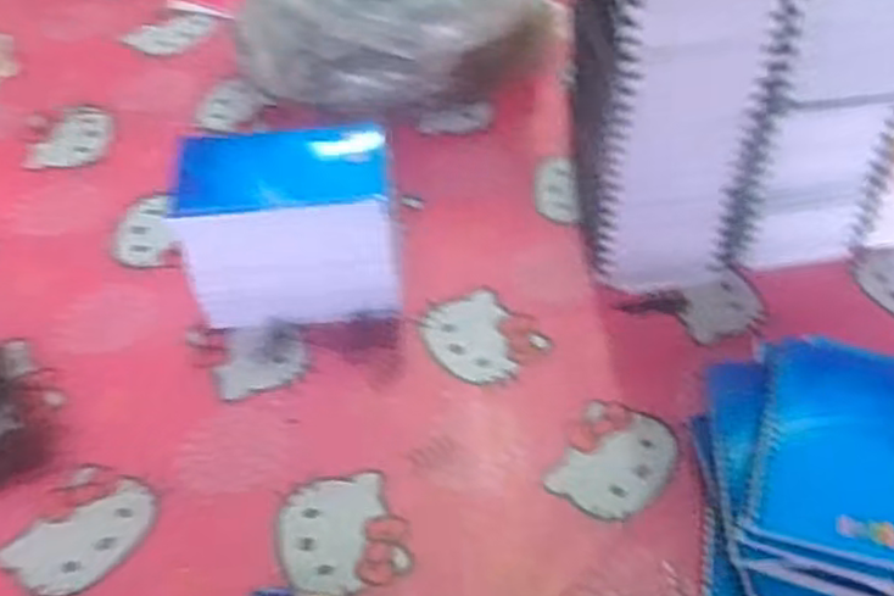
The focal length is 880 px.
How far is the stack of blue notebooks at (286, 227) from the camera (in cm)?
58.3
